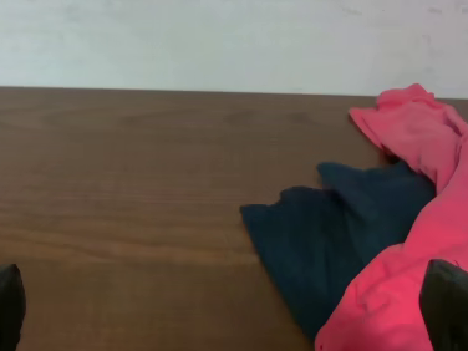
<question>How far the fingers are from the dark fabric @ 324,230? Answer in mm. Digits only.</question>
<answer>252</answer>
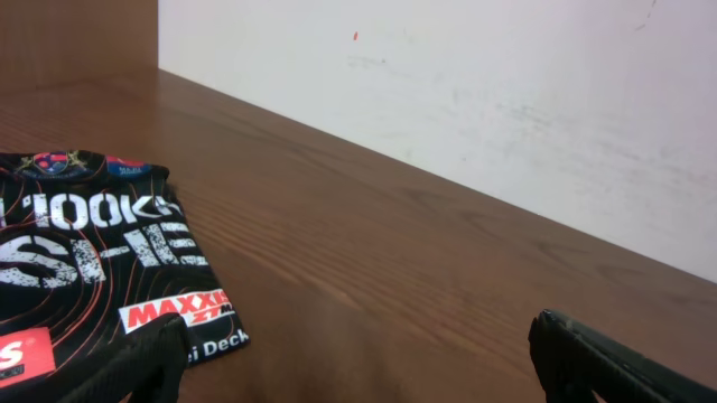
<question>How far the fingers are from the black jersey @ 105,268? Answer in mm. Digits only.</question>
<answer>235</answer>
